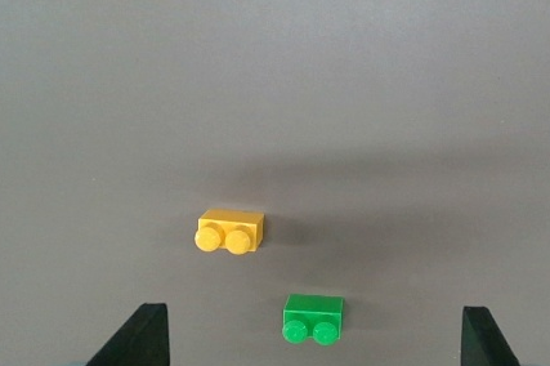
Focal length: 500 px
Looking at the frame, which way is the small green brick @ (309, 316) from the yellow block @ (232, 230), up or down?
Down.
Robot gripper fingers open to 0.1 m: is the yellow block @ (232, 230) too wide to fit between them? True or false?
False.
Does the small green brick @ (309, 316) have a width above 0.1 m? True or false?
False.
